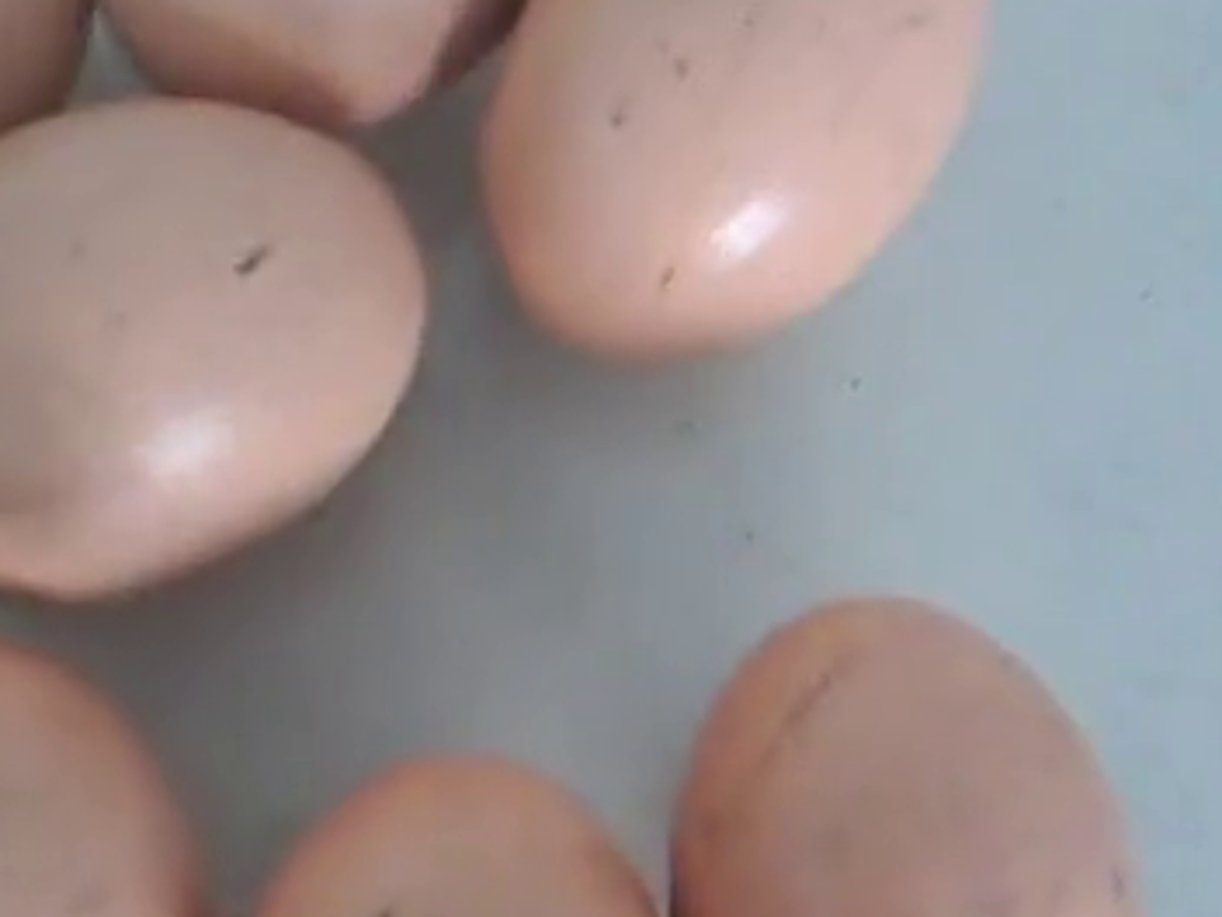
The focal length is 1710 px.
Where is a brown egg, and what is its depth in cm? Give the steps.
Location: (116, 349)
Edge pixels: (6, 142), (214, 558)
Span in the image = √((214 - 6)² + (558 - 142)²) = 465 px
Actual span ≈ 3.9 cm
Distance from the camera = focal length · actual span / span in the image = 1710 · 3.9 / 465 = 14.3 cm
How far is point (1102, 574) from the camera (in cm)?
19.3
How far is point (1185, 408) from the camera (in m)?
0.20
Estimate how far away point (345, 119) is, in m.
0.17
